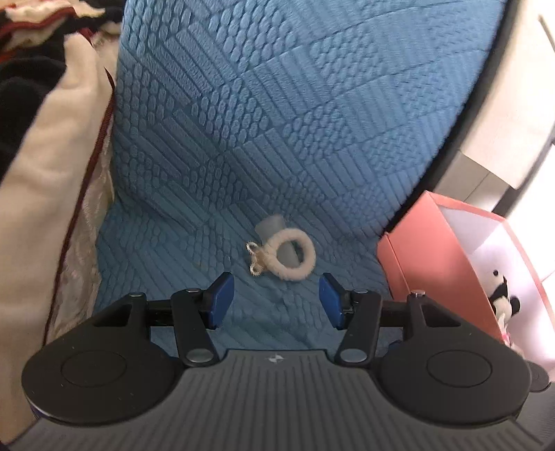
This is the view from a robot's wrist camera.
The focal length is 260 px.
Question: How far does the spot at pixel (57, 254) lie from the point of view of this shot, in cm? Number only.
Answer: 11.7

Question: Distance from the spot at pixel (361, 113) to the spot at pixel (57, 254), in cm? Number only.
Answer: 29.3

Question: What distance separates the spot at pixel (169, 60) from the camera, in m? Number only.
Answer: 0.190

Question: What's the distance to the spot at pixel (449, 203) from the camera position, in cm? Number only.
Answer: 30.1

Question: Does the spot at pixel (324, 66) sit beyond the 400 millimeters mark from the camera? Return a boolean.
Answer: false

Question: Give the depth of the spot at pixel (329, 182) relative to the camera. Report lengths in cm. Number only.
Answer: 29.8

